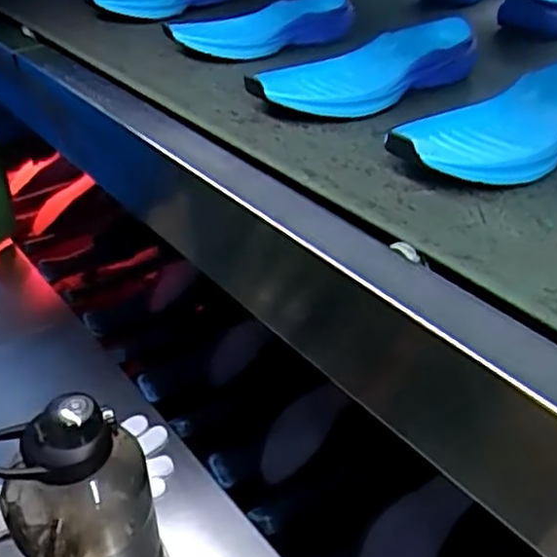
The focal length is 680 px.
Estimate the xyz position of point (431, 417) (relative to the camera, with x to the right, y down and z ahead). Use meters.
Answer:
(0.172, 0.155, 0.757)

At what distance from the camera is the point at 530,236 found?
45.8cm

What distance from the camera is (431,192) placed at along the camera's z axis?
0.52 m

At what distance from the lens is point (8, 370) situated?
944mm

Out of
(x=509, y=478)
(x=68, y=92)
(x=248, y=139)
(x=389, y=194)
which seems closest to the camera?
(x=389, y=194)

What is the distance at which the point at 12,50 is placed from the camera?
79.1 centimetres

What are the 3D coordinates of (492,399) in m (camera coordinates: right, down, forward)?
(0.233, 0.132, 0.737)

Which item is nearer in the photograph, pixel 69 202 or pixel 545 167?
pixel 545 167

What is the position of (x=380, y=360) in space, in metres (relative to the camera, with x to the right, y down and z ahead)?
(0.112, 0.091, 0.746)

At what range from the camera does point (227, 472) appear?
0.86 m

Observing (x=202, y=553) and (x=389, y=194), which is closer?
(x=389, y=194)

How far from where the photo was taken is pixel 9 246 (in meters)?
1.16

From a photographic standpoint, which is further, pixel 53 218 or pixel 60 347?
pixel 53 218

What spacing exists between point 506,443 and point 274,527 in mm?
284

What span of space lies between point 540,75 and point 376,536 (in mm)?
514

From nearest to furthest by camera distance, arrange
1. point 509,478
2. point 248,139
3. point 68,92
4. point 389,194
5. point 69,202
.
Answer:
point 389,194 → point 248,139 → point 68,92 → point 509,478 → point 69,202

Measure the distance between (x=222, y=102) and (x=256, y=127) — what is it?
6.2cm

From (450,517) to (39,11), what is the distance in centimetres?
82.6

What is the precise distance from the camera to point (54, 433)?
581 mm

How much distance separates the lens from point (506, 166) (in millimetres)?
502

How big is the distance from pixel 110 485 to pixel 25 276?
0.58 m

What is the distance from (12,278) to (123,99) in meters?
0.60

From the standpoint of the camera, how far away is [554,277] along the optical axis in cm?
41.8
